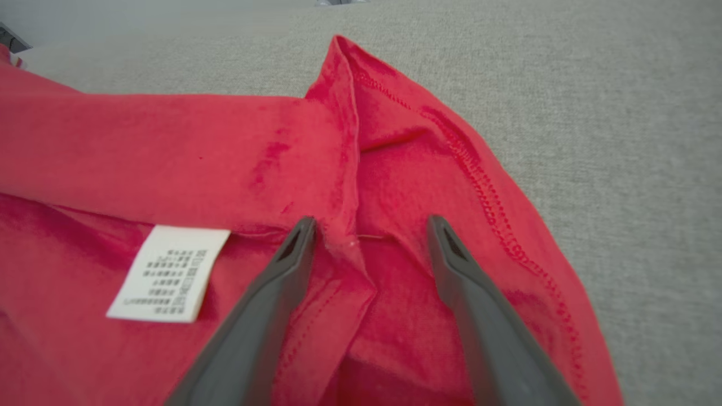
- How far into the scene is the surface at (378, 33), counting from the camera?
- 7.2 inches
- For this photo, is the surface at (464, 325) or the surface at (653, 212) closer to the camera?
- The surface at (464, 325)
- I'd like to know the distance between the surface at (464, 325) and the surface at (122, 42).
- 14.1 inches
